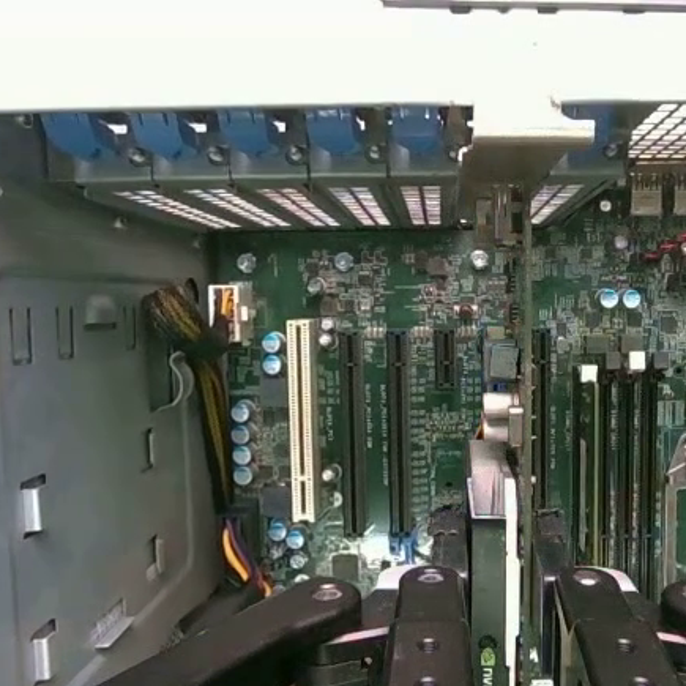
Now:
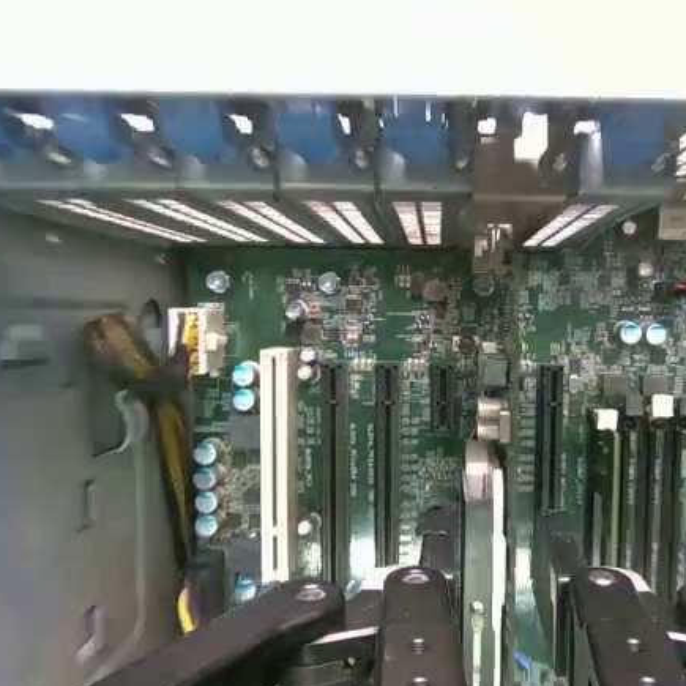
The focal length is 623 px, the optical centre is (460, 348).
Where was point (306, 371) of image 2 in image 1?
[326, 338]
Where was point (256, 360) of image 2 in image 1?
[282, 330]
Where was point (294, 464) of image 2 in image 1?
[317, 421]
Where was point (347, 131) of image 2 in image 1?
[363, 128]
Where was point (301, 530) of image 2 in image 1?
[326, 477]
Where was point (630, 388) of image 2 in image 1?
[609, 347]
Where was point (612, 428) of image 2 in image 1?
[593, 380]
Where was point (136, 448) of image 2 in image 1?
[183, 406]
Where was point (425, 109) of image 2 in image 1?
[424, 110]
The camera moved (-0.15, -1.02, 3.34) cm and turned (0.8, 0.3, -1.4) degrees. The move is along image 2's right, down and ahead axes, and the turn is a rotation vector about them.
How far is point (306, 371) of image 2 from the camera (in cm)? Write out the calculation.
In image 1: (326, 338)
Lens distortion: small
Corrected for the turn = (326, 338) rotated by (-0.8, -0.3, 1.4) degrees = (323, 343)
Disparity in y = 343 − 371 = -28 px
Pixels from centre = 343 − 348 = -5 px
Depth = (focal length × move down − pixels from centre × move ahead) ÷ disparity = (623 × (-1.02) − (-5) × 3.34) ÷ (-28) = (-635.46 − (-16.7)) ÷ (-28) = -618.76 ÷ (-28) = 22.1 cm
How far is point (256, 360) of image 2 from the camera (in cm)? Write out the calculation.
In image 1: (282, 330)
Lens distortion: small
Corrected for the turn = (282, 330) rotated by (-0.8, -0.3, 1.4) degrees = (279, 334)
Disparity in y = 334 − 360 = -26 px
Pixels from centre = 334 − 348 = -14 px
Depth = (focal length × move down − pixels from centre × move ahead) ÷ disparity = (623 × (-1.02) − (-14) × 3.34) ÷ (-26) = (-635.46 − (-46.76)) ÷ (-26) = -588.7 ÷ (-26) = 22.6 cm
